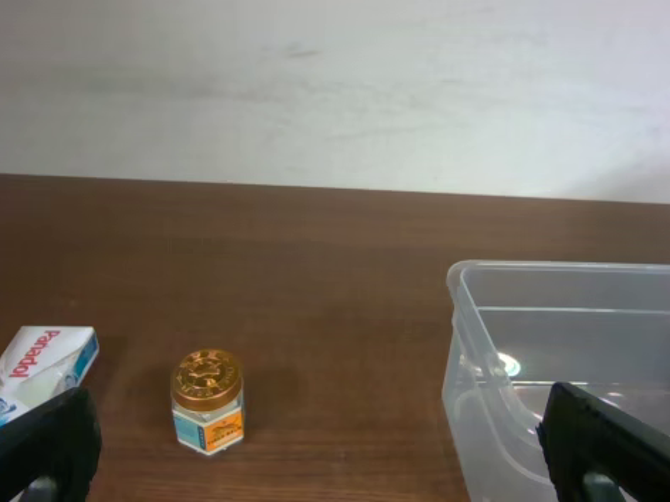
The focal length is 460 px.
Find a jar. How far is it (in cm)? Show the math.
Pixel: (207, 402)
Endpoints: (207, 349), (207, 454)
Span in the image = 454 − 349 = 105 px
Real span ≈ 6.0 cm
Depth = focal length × real span / span in the image = 460 × 6.0 / 105 = 26.3 cm
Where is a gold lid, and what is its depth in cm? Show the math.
Pixel: (207, 372)
Endpoints: (172, 380), (242, 380)
Span in the image = 242 − 172 = 70 px
Real span ≈ 3.9 cm
Depth = focal length × real span / span in the image = 460 × 3.9 / 70 = 25.6 cm
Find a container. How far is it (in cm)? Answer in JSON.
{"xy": [656, 333], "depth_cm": 30.8}
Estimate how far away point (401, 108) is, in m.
0.58
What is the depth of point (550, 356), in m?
0.32
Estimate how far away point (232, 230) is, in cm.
51.4
